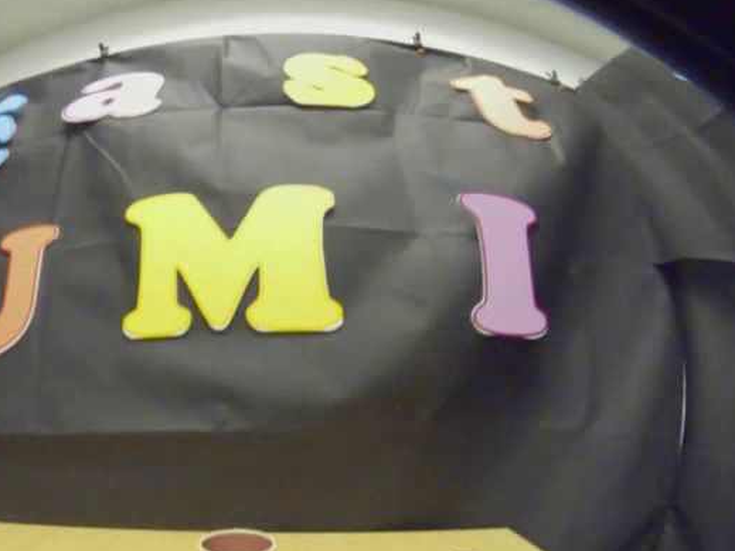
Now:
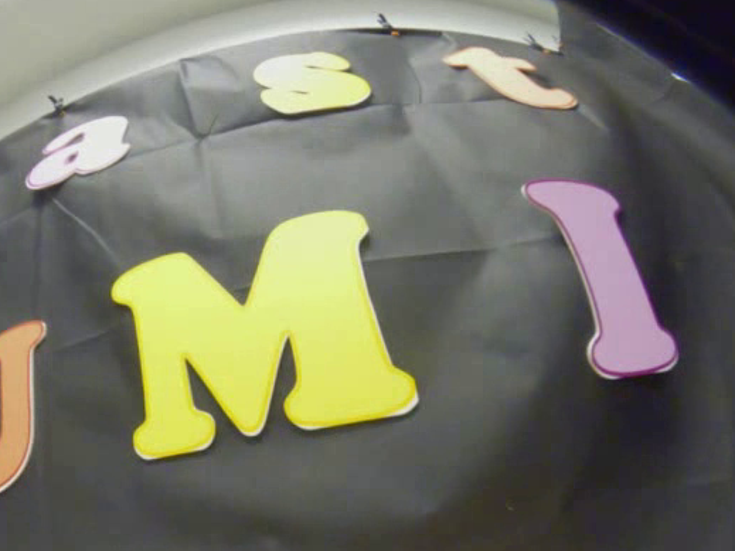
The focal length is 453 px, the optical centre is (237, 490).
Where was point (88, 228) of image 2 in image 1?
[112, 160]
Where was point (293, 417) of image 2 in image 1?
[251, 321]
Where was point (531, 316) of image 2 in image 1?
[436, 282]
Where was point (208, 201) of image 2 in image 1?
[218, 160]
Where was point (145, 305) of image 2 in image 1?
[152, 226]
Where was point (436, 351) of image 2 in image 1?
[362, 294]
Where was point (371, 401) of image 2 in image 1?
[309, 318]
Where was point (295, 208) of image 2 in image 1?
[284, 178]
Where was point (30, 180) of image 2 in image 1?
[66, 113]
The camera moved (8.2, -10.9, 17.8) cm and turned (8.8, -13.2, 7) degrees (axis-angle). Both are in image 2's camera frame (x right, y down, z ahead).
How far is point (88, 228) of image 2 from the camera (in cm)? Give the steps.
In image 1: (112, 160)
Lens distortion: too large to triangulate
Depth by eye ≈ 58.6 cm
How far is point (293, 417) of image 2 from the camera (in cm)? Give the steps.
In image 1: (251, 321)
Lens distortion: too large to triangulate
Depth by eye ≈ 51.0 cm
